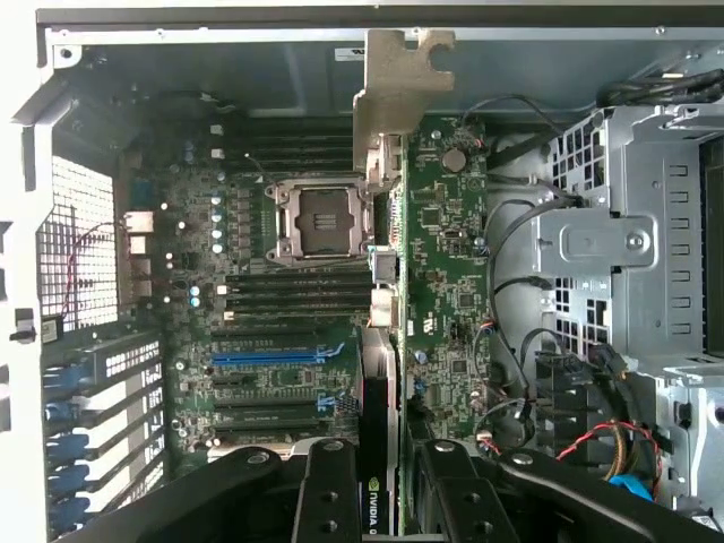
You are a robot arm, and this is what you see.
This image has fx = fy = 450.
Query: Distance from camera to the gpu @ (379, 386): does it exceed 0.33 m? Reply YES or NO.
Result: NO.
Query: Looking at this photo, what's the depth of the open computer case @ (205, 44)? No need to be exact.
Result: 0.24 m.
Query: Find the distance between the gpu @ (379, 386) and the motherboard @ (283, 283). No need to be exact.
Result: 0.26 m.
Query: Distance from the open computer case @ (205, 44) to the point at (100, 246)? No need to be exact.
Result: 0.17 m.
